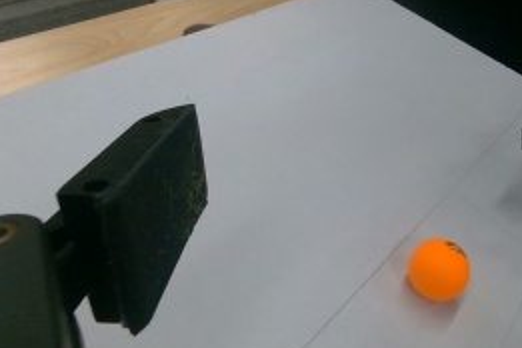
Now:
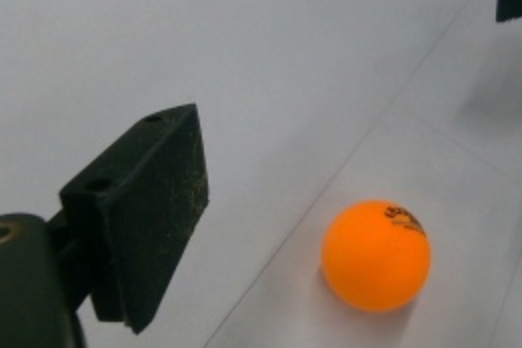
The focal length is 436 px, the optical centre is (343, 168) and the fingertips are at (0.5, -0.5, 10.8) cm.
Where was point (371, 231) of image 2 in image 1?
[436, 252]
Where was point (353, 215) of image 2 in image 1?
[426, 245]
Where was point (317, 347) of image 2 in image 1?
[401, 318]
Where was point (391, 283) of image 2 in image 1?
[446, 282]
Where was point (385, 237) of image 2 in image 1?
[444, 255]
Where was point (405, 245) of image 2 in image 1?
[455, 260]
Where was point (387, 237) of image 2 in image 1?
[445, 255]
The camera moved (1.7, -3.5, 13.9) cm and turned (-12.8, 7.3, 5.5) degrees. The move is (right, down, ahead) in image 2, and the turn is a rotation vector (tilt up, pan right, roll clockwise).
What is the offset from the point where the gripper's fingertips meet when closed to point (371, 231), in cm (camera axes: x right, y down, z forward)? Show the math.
Match in image 1: (436, 252)
Lens distortion: small
Corrected for the turn = (436, 252) rotated by (12.8, -7.3, -5.5) degrees = (381, 147)
Shift in y = 147 - 231 = -84 px
Pixels from centre = 147 - 168 = -21 px
Depth = (focal length * move down - pixels from centre * move ahead) / shift = (436 * (-3.5) - (-21) * 13.9) / (-84) = (-1526 - (-291.9)) / (-84) = -1234.1 / (-84) = 14.7 cm
Right of the camera = (x - centre x) * depth / focal length = (371 - 343) * 14.7 / 436 = 0.9 cm
Down from the camera = (y - centre y) * depth / focal length = (231 - 168) * 14.7 / 436 = 2.1 cm
From the fingertips = (right, down, depth) - fingertips = (0.9, 2.1, 14.7) - (0.5, -0.5, 10.8) = (0.4, 2.6, 3.9) cm
Between the fingers? no
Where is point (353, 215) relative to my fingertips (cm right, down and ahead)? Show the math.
Match in image 1: (426, 245)
Lens distortion: small
Corrected for the turn = (426, 245) rotated by (12.8, -7.3, -5.5) degrees = (371, 141)
Shift in y = 141 - 215 = -74 px
Pixels from centre = 141 - 168 = -27 px
Depth = (focal length * move down - pixels from centre * move ahead) / shift = (436 * (-3.5) - (-27) * 13.9) / (-74) = (-1526 - (-375.3)) / (-74) = -1150.7 / (-74) = 15.6 cm
Right of the camera = (x - centre x) * depth / focal length = (353 - 343) * 15.6 / 436 = 0.4 cm
Down from the camera = (y - centre y) * depth / focal length = (215 - 168) * 15.6 / 436 = 1.7 cm
From the fingertips = (right, down, depth) - fingertips = (0.4, 1.7, 15.6) - (0.5, -0.5, 10.8) = (-0.1, 2.2, 4.8) cm
Between the fingers? no
